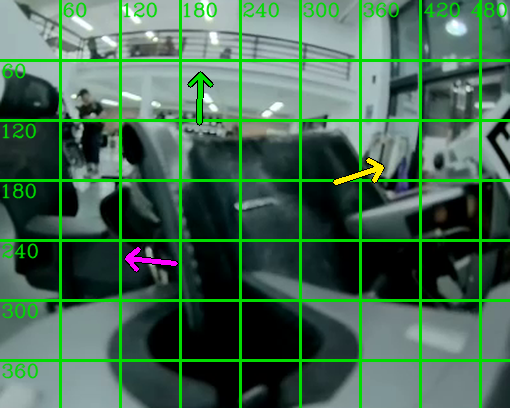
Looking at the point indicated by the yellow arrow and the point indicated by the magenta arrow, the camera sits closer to the point indicated by the magenta arrow.
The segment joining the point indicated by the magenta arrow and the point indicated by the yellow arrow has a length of four hundred fifty-six centimetres.
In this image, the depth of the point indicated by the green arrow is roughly three hundred fifty-nine centimetres.
